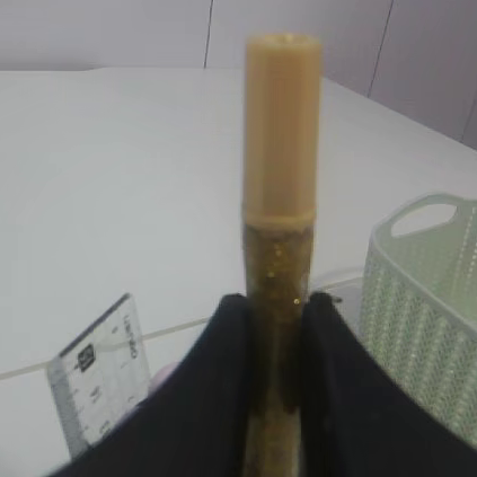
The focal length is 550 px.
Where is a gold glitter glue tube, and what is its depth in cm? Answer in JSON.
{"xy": [283, 60], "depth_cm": 8.8}
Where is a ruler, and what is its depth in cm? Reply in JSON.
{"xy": [98, 376], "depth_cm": 13.0}
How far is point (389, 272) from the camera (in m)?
0.30
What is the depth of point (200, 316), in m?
0.37
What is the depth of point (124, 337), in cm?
14.0
